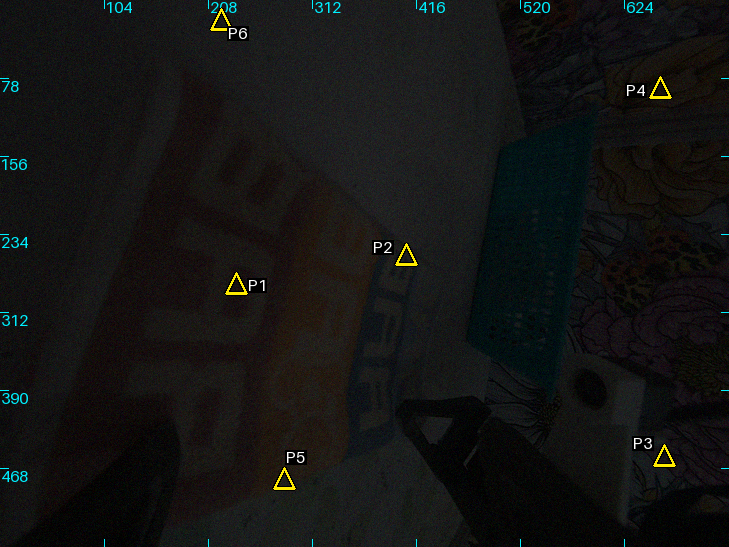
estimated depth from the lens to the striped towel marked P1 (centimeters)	10.8
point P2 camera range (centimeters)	22.0
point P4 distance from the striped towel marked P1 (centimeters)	72.6
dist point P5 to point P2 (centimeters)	14.4
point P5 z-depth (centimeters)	14.0
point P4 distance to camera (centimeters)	53.5
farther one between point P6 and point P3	point P3
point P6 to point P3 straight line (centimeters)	79.9
